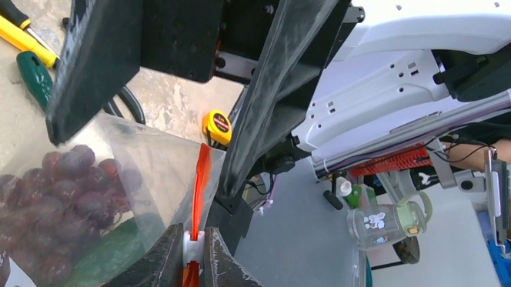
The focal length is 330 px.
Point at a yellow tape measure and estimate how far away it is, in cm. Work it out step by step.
Pixel: (218, 127)
Edges: (217, 109), (217, 142)
Span in the image = 142 − 109 = 33 px
True span ≈ 6.2 cm
Distance = focal length × true span / span in the image = 330 × 6.2 / 33 = 62.0 cm
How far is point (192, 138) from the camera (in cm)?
56.1
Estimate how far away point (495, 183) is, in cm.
61.7
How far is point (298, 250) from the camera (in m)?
0.690
